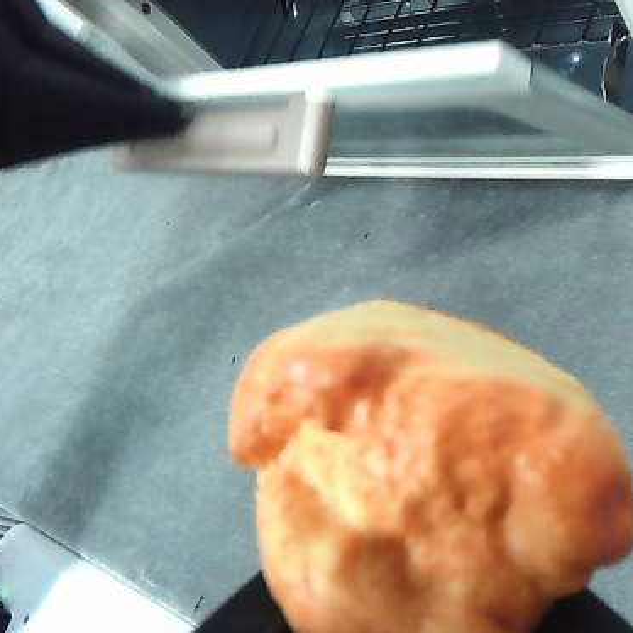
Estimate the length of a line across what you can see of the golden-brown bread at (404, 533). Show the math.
Actual size ≈ 4.2 cm
Edge pixels: (264, 571), (631, 473)
Apparent size = sqrt((631 - 264)^2 + (571 - 473)^2) = 380 px
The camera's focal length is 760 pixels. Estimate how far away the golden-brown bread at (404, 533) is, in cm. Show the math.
Depth = focal length * actual size / apparent size = 760 * 4.2 / 380 = 8.4 cm
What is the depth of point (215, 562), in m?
0.457
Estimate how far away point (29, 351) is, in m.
0.669
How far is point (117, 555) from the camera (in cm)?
50.6
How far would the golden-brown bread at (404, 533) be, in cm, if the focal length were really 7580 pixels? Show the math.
Depth = focal length * actual size / apparent size = 7580 * 4.2 / 380 = 83.8 cm
